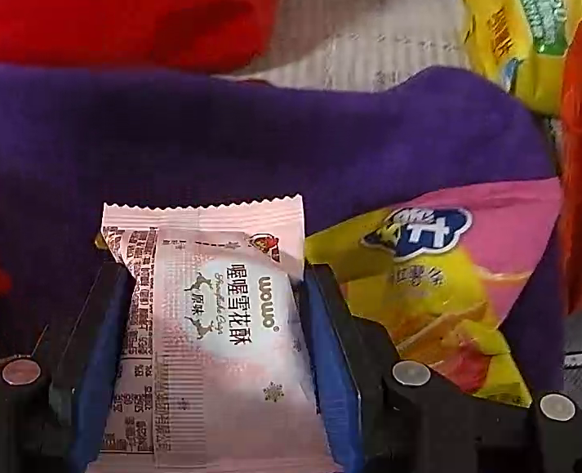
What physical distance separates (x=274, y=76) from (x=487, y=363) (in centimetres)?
18.3

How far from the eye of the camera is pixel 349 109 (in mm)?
208

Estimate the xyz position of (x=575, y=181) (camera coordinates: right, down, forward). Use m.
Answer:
(0.119, -0.017, 0.185)

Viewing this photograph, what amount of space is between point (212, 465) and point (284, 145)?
15.0 cm

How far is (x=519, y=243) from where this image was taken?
153mm

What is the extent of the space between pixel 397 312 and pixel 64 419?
10.1 cm

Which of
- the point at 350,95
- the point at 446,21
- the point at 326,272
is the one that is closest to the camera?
the point at 326,272

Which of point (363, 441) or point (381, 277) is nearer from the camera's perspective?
point (363, 441)

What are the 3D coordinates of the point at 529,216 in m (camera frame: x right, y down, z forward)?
(0.082, -0.004, 0.160)

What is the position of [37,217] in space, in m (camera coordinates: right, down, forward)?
(-0.122, -0.006, 0.222)

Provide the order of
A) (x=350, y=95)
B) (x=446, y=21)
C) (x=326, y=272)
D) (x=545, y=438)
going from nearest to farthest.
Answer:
(x=545, y=438)
(x=326, y=272)
(x=350, y=95)
(x=446, y=21)

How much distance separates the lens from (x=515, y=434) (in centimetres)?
7.6

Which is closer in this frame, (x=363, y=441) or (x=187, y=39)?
(x=363, y=441)

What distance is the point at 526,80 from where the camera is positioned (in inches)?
8.21

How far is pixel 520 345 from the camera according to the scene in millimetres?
165

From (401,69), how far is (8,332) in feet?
0.782

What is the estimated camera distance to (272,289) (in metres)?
0.110

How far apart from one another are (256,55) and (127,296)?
0.171 metres

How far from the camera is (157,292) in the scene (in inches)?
4.23

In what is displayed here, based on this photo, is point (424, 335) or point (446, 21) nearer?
point (424, 335)

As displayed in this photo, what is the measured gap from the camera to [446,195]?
0.175 meters

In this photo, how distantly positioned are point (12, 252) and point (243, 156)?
121 mm

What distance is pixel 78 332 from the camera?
89 millimetres
